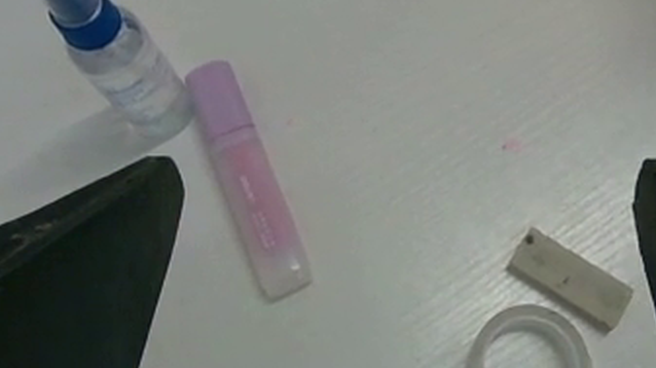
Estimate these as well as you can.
fingertip-to-blue-capped bottle located at (113, 51) distance - 19.5 cm.
measured fingertip distance to the pale pink stick located at (248, 205) - 22.1 cm.
the beige block located at (569, 279) lateral position vs fingertips - Right 6.7 cm.
fingertip plane to the beige block located at (569, 279) - 6.7 cm.
